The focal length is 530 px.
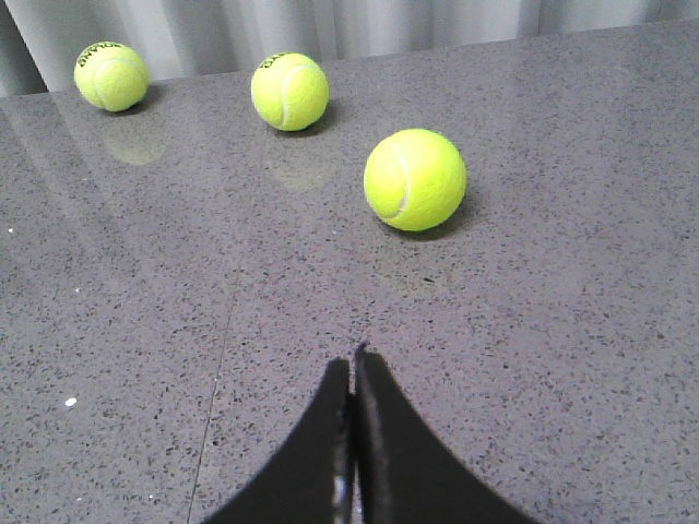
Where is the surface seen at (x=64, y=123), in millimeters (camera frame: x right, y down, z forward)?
(-304, -133, 568)

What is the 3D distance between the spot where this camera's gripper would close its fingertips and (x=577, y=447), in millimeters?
169

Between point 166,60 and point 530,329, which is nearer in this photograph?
point 530,329

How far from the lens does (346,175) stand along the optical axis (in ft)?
1.431

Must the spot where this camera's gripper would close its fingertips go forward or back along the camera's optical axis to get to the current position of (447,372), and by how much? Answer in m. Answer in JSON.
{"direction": "forward", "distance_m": 0.162}

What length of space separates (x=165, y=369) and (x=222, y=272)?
8.0cm

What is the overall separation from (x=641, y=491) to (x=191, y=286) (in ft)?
0.886

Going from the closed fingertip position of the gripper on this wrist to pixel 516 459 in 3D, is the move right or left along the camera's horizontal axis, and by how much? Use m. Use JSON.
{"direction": "right", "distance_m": 0.072}

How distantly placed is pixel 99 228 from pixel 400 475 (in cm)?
39.9

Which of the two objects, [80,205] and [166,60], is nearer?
[80,205]

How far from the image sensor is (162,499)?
243 mm

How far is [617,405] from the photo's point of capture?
0.255 metres

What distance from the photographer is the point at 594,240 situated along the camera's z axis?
1.130ft

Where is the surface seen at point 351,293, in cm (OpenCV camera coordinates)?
(-0.2, 2.6, 33.1)

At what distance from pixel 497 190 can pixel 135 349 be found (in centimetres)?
26.8

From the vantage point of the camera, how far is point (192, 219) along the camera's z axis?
0.409 metres

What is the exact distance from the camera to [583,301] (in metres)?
0.307

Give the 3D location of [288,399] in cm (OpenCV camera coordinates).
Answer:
(-3.3, 7.7, 27.7)

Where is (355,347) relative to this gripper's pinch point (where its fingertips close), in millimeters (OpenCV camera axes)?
(0, 22, 181)

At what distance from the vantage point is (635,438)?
0.795ft

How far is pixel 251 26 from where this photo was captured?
0.612 metres

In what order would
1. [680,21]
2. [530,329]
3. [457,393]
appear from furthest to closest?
[680,21]
[530,329]
[457,393]

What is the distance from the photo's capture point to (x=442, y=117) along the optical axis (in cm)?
49.5

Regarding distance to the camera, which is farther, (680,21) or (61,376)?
(680,21)

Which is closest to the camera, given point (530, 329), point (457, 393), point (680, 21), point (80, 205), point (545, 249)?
point (457, 393)

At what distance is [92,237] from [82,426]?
0.566ft

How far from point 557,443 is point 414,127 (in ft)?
1.036
